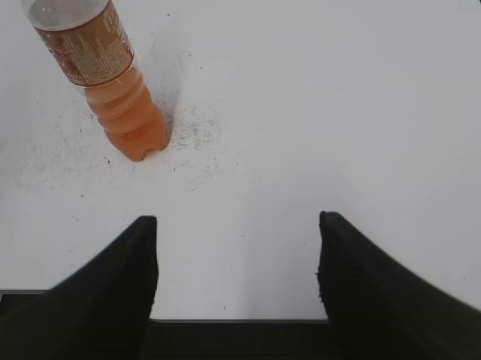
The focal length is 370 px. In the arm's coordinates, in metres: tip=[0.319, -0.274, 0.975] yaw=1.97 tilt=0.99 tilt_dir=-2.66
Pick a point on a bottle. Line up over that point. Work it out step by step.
Bottle: at (83, 31)
Going straight down, the gripper lands at: (266, 332)
Offset right in the picture: about -0.111 m
Offset up in the picture: about 0.174 m
Picture right, in the arm's axes = (cos(yaw), sin(yaw)) = (cos(1.97), sin(1.97)) = (-0.389, 0.921)
Picture up, in the arm's axes = (-sin(yaw), cos(yaw)) = (-0.921, -0.389)
Move = offset right * picture right + offset up * picture up = -0.111 * (-0.389, 0.921) + 0.174 * (-0.921, -0.389) = (-0.117, -0.170) m
New position = tip + move = (0.319, -0.274) + (-0.117, -0.170) = (0.202, -0.444) m
Length of the move = sqrt((-0.117)^2 + (-0.170)^2) = 0.206 m
Lined up before the move (within 0.02 m)? 0.206 >= 0.02, so no
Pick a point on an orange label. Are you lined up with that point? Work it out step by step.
Orange label: at (92, 52)
Going straight down, the gripper lands at: (266, 332)
Offset right in the picture: about -0.112 m
Offset up in the picture: about 0.174 m
Picture right, in the arm's axes = (cos(yaw), sin(yaw)) = (cos(1.97), sin(1.97)) = (-0.389, 0.921)
Picture up, in the arm's axes = (-sin(yaw), cos(yaw)) = (-0.921, -0.389)
Move = offset right * picture right + offset up * picture up = -0.112 * (-0.389, 0.921) + 0.174 * (-0.921, -0.389) = (-0.117, -0.171) m
New position = tip + move = (0.319, -0.274) + (-0.117, -0.171) = (0.202, -0.445) m
Length of the move = sqrt((-0.117)^2 + (-0.171)^2) = 0.207 m
Lined up (within 0.02 m)? 0.207 >= 0.02, so no
